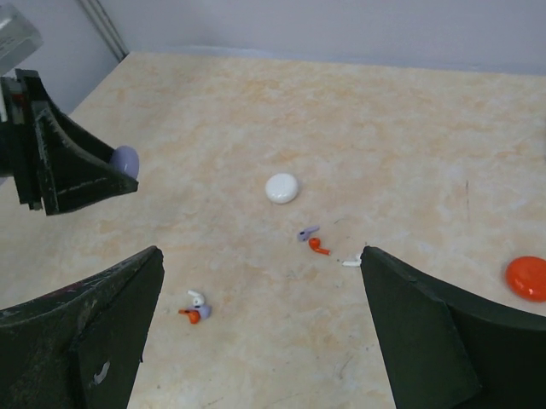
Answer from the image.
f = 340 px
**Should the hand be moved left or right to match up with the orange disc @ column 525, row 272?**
right

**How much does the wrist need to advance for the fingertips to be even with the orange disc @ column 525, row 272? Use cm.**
approximately 9.0 cm

